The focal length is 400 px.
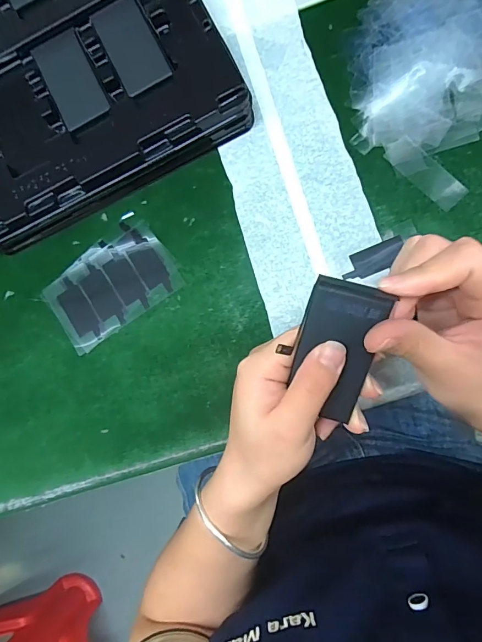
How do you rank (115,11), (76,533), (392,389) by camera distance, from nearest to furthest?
1. (392,389)
2. (115,11)
3. (76,533)

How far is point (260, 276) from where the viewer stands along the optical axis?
0.947 feet

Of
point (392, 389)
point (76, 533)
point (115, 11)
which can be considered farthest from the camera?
point (76, 533)

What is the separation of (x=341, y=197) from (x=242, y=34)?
15.3cm

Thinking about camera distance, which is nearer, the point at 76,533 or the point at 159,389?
the point at 159,389

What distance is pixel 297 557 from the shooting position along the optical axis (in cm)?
28.0

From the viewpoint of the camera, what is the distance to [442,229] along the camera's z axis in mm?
277

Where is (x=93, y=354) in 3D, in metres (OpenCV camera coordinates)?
(-0.110, 0.025, 0.298)

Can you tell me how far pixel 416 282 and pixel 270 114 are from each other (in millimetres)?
192

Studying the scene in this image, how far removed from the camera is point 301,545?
293 millimetres

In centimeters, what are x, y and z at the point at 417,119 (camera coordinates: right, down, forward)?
(12.7, -14.5, 28.8)

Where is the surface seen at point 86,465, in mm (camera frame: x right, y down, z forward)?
(-111, 104, 288)

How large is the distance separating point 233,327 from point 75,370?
0.122 m

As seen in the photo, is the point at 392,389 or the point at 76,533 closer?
the point at 392,389

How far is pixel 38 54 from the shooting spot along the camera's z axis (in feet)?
1.001

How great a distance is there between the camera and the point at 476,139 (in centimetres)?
28.1

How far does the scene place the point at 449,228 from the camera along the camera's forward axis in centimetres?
27.6

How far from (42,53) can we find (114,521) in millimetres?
1492

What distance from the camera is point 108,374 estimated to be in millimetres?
294

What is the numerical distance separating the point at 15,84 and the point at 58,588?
3.679ft

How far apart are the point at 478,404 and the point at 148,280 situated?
8.85 inches

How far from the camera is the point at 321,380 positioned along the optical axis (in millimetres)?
200
